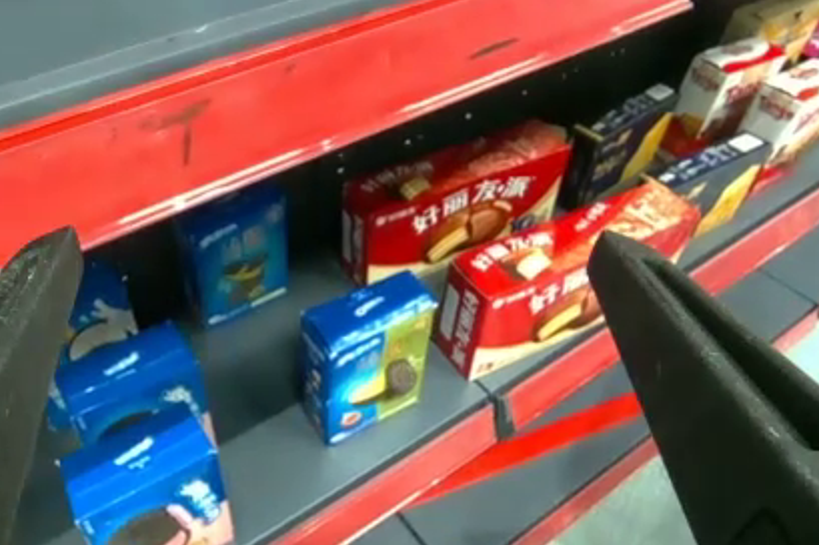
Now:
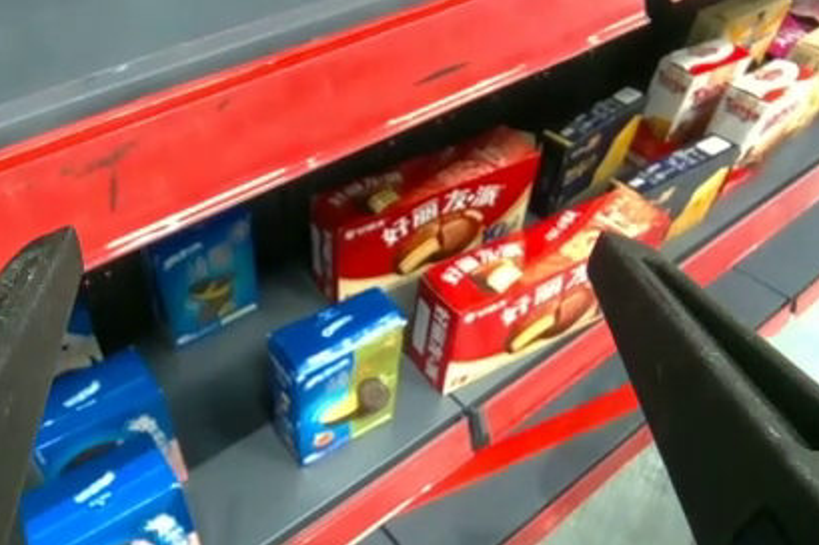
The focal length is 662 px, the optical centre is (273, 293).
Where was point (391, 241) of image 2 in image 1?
[421, 229]
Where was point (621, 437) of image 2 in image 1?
[645, 434]
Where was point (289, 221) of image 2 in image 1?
[320, 209]
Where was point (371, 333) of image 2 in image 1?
[401, 315]
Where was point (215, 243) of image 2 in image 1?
[249, 225]
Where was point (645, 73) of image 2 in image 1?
[679, 70]
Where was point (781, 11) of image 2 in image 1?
[818, 11]
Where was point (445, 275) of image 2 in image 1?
[475, 261]
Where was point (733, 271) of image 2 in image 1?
[758, 273]
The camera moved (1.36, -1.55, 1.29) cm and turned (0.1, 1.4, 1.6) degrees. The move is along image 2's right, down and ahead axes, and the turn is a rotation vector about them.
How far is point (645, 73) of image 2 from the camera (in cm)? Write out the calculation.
Match in image 1: (679, 70)
Lens distortion: small
Corrected for the turn = (679, 70) rotated by (-0.1, -1.4, -1.6) degrees = (651, 64)
Disparity in y = 64 - 73 = -9 px, too small to triangulate
Depth ≈ 84.3 cm
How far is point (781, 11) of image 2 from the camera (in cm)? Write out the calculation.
Match in image 1: (818, 11)
Lens distortion: too large to triangulate
Depth ≈ 78.5 cm
